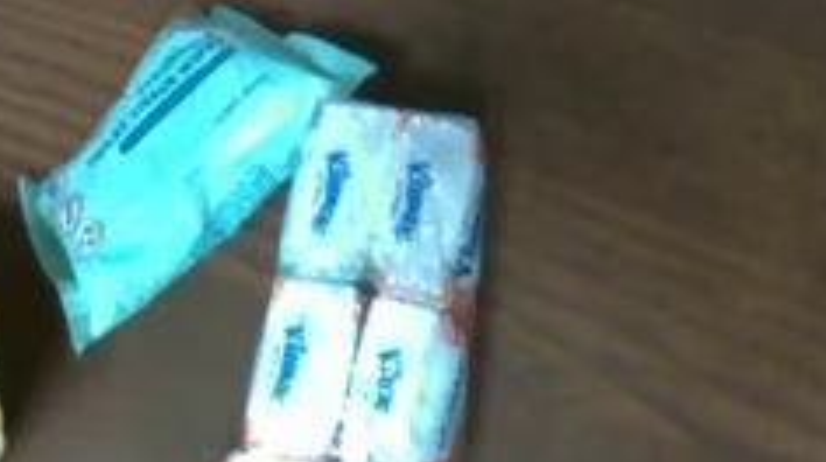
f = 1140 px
**Question:** Tell me the width of the teal packet @ [187, 159] in the real world. I need it in cm.
**Answer:** around 5.6 centimetres

